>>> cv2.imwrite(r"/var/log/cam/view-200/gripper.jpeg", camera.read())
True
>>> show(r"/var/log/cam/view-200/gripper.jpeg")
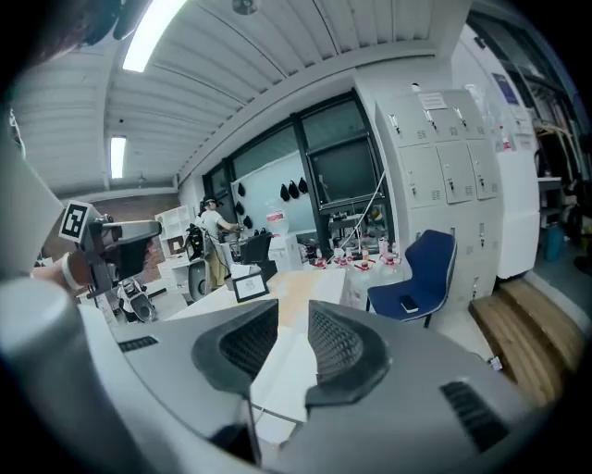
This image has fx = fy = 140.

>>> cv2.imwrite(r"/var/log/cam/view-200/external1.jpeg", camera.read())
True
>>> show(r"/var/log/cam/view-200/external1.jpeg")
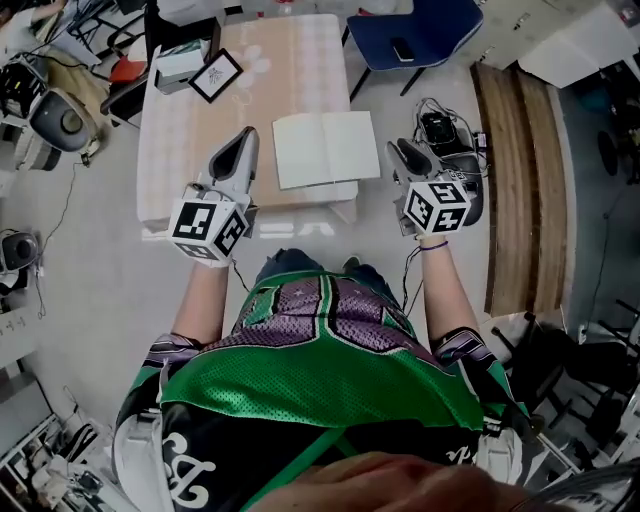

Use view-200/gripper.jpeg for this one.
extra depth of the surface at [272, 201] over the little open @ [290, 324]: 1.3 metres
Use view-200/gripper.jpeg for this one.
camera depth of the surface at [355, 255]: 1.6 metres
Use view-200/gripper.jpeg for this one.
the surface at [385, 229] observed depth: 1.7 metres
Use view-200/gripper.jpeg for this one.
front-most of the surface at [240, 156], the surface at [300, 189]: the surface at [300, 189]
